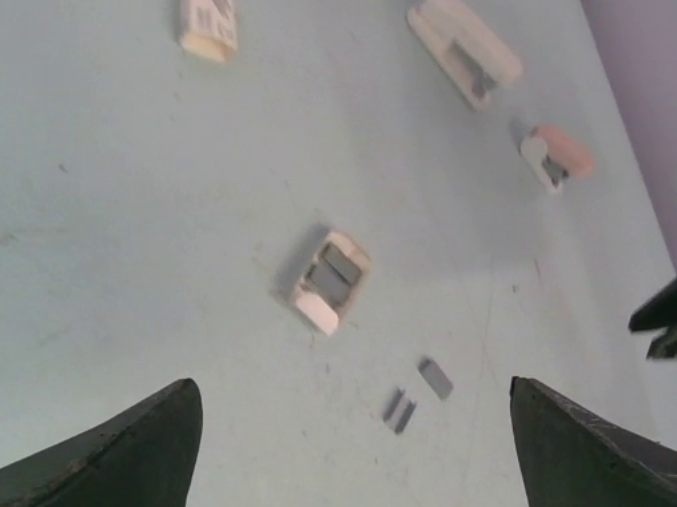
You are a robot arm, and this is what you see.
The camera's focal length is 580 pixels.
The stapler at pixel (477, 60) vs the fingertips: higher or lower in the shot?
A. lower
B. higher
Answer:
B
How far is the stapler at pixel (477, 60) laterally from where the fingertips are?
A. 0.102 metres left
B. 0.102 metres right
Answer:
B
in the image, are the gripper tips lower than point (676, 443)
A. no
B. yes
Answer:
A
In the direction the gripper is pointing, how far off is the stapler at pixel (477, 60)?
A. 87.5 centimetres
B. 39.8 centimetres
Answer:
B
